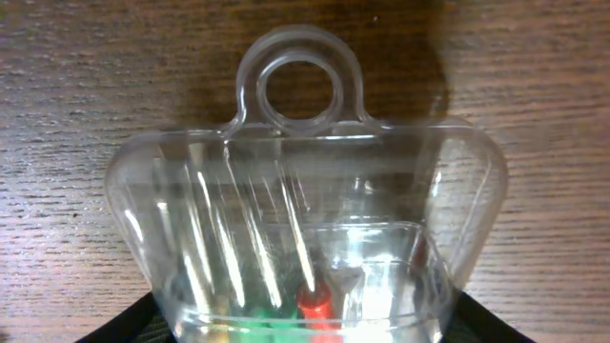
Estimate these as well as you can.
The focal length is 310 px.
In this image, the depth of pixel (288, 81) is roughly 6.4 centimetres.
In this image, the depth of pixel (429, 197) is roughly 8.0 centimetres.
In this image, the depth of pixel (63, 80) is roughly 6.4 centimetres.
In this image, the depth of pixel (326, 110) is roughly 6.7 centimetres.
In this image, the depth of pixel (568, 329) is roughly 11.6 centimetres.
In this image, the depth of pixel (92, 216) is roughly 8.5 centimetres.
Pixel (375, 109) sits 6.7 centimetres from the camera.
